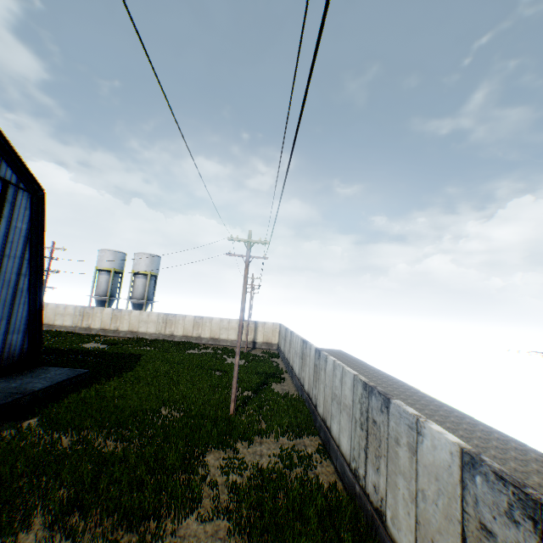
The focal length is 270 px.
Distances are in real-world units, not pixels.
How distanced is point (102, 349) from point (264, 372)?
17.1m

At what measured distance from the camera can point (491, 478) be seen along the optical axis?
3891 mm

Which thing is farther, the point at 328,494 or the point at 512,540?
the point at 328,494

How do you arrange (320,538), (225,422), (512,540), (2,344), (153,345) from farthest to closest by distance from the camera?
(153,345) → (2,344) → (225,422) → (320,538) → (512,540)

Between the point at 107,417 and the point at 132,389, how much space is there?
3.78m

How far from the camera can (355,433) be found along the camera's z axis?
872 centimetres

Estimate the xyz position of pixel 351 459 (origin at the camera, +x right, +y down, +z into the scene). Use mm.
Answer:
(2614, 6127, 8852)

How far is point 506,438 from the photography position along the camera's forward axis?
14656 millimetres

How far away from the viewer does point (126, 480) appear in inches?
314

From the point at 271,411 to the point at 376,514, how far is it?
8.25 meters

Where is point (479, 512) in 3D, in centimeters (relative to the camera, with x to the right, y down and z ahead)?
(309, 358, 403)

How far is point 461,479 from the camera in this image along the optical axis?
14.5ft

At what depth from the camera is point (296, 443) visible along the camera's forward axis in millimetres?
12000

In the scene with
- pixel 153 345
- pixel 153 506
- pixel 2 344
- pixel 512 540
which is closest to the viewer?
pixel 512 540

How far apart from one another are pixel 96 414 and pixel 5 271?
9653 mm

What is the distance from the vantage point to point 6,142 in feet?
46.2

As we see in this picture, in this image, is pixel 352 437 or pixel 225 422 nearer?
pixel 352 437

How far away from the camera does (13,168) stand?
14750 millimetres

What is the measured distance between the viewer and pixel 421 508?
5.30m

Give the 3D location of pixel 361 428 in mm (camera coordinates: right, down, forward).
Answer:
(2759, 4850, 8367)

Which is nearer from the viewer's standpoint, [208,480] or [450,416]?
[208,480]

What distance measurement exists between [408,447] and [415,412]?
2.43 feet

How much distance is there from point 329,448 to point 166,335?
30864 mm
